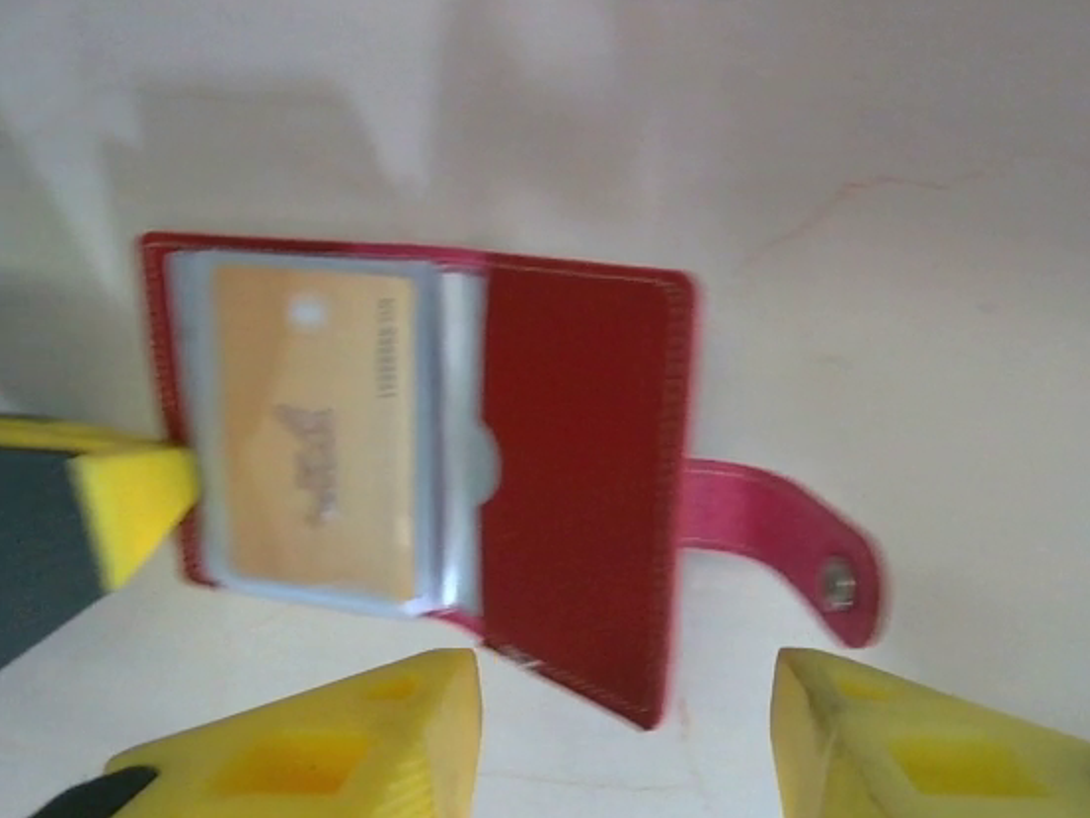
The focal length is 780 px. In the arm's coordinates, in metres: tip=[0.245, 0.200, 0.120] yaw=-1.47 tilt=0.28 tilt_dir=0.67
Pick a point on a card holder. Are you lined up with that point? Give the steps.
Card holder: at (583, 473)
Going straight down, the gripper lands at: (680, 485)
Error right in the picture ≈ -0.023 m
Error up in the picture ≈ -0.002 m
Picture right, in the arm's axes = (cos(yaw), sin(yaw)) = (cos(-1.47), sin(-1.47)) = (0.101, -0.995)
Picture up, in the arm's axes = (-sin(yaw), cos(yaw)) = (0.995, 0.101)
Move = error right × picture right + error up × picture up = -0.023 × (0.101, -0.995) + (-0.002) × (0.995, 0.101) = (-0.004, 0.023) m
Goal = tip + move = (0.245, 0.200) + (-0.004, 0.023) = (0.241, 0.223) m
Length of the move = √((-0.004)² + 0.023²) = 0.023 m
Lined up (within 0.02 m)? 0.023 ≥ 0.02, so no
